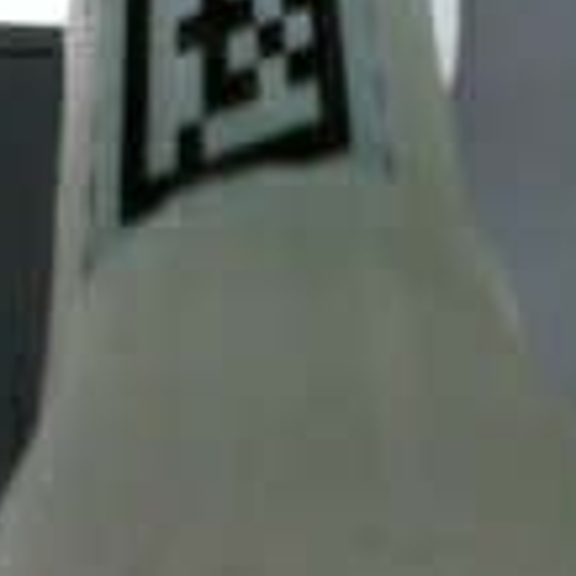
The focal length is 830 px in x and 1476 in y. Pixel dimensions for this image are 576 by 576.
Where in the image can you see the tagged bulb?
(256, 282)

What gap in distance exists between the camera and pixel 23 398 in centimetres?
31.6

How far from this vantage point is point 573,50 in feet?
0.900

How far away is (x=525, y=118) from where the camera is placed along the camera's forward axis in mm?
286

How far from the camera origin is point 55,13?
0.198 metres

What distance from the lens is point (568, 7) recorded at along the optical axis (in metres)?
0.265

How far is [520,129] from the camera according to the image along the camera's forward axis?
0.941 ft

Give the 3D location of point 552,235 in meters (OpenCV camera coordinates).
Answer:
(0.097, -0.011, 0.315)

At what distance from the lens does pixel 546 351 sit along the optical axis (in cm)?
34.9

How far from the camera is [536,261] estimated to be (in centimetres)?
32.1
